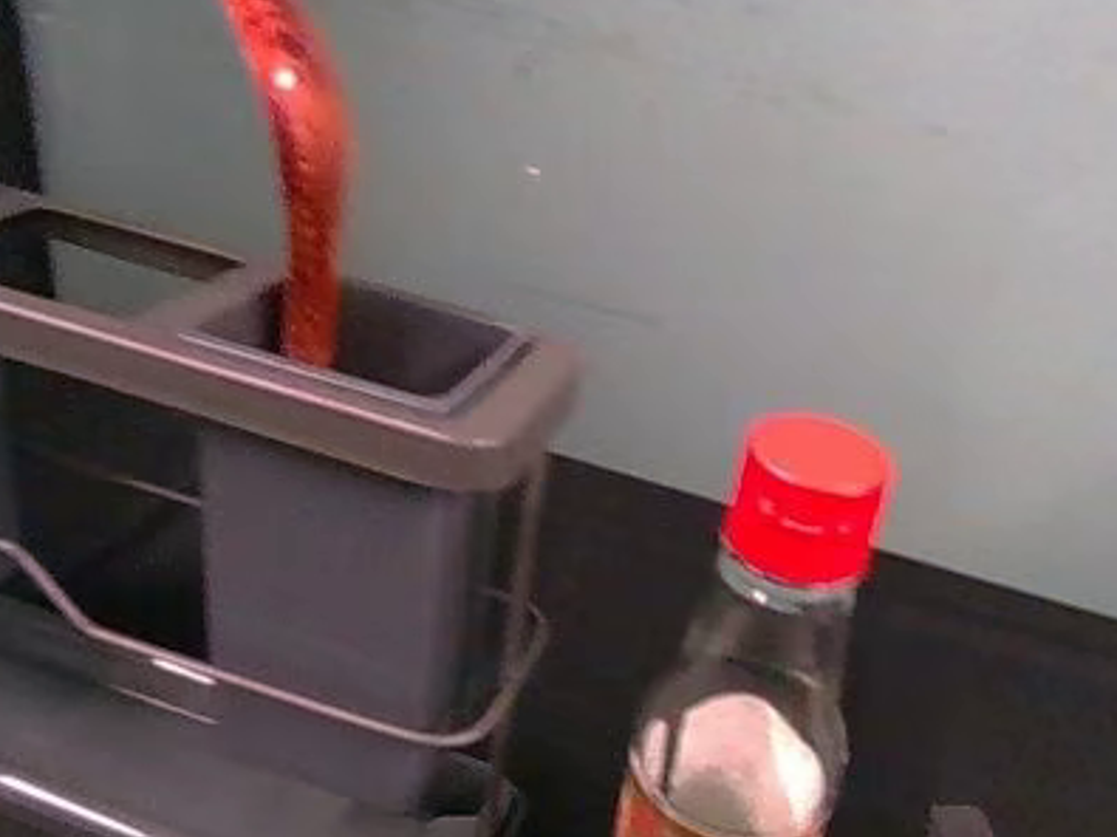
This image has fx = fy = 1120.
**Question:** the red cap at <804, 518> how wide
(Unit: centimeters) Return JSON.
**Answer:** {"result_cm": 2.7}

